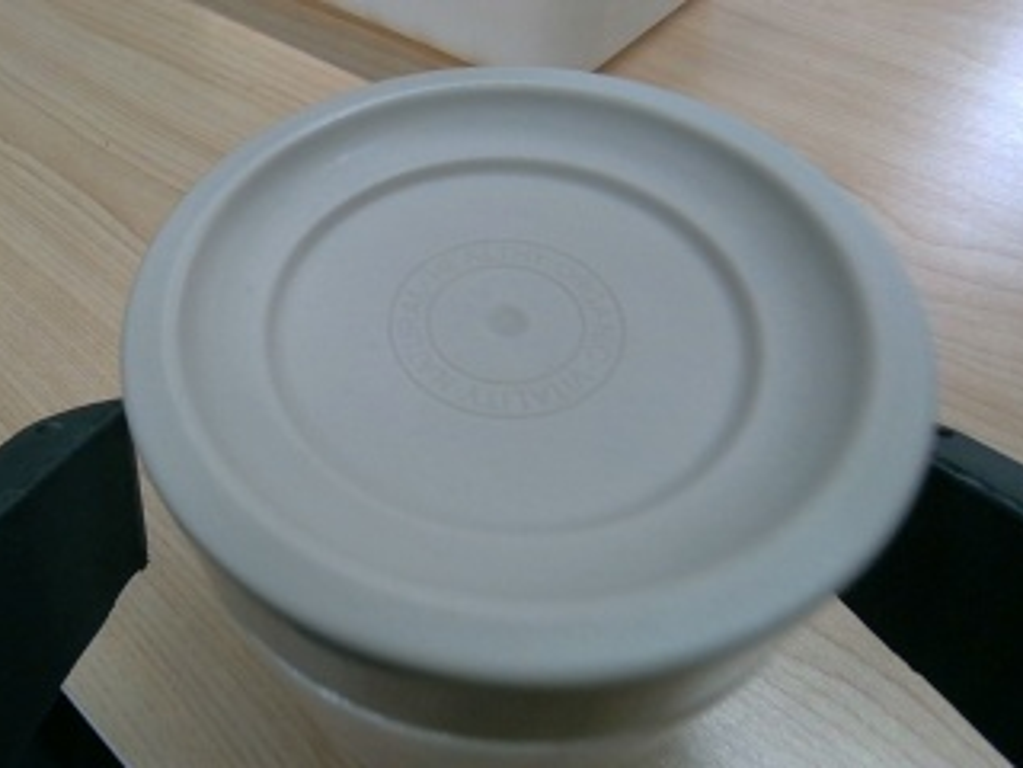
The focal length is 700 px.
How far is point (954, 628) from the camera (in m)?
0.069
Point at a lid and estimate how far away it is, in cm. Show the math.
Location: (532, 388)
Opposite edges: (126, 377), (931, 377)
Size in pixels = 931 - 126 = 805 px
True size ~ 7.5 cm
Depth = focal length * true size / size in pixels = 700 * 7.5 / 805 = 6.5 cm
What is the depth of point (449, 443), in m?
0.068
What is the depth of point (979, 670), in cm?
6.8
